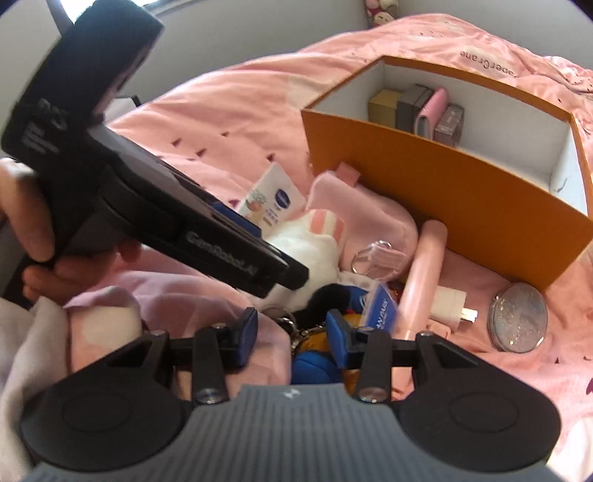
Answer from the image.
Q1. What's the range from the camera to pixel (x=304, y=184)? Answer in centimetres. Round it. Tell me briefly.
A1. 34 cm from the camera.

Q2. What's the depth of pixel (x=353, y=73) in this frame? Answer in centimetres. Round it. Tell me briefly.
A2. 29 cm from the camera.

Q3. Looking at this photo, is pixel (x=445, y=70) farther from the camera than pixel (x=375, y=336)? Yes or no?
A3. Yes

Q4. Has pixel (x=465, y=121) got more than 64 cm of space between it and the camera? Yes or no?
A4. No

Q5. How far is it from pixel (x=499, y=116) over to pixel (x=445, y=70)? Answer in centimetres. Round it. Tell me briefly.
A5. That's roughly 10 cm.

